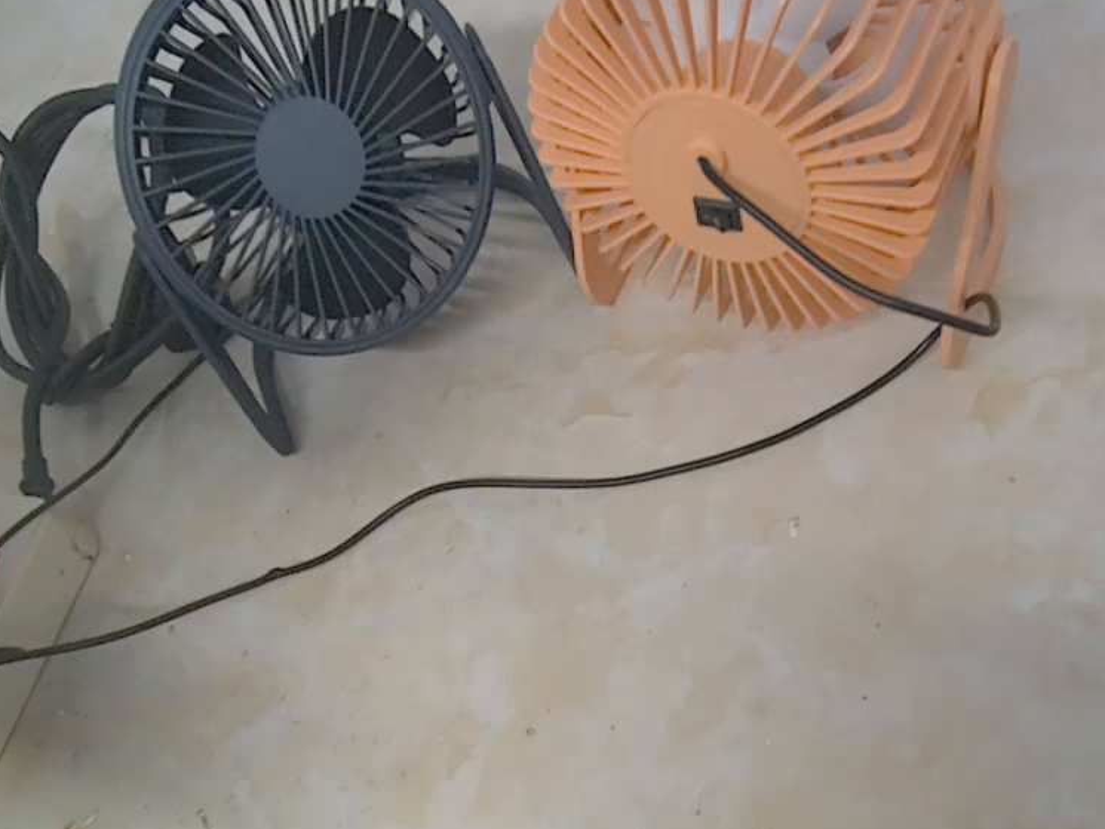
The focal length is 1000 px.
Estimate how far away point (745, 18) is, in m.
0.286
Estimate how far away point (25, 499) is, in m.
0.434
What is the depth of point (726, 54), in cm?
29.4
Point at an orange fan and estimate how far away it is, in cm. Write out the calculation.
Location: (779, 17)
Edges: (535, 56), (1008, 76)
Span in pixels = √((1008 − 535)² + (76 − 56)²) = 473 px
Real span ≈ 14.4 cm
Distance from the camera = focal length × real span / span in pixels = 1000 × 14.4 / 473 = 30.4 cm
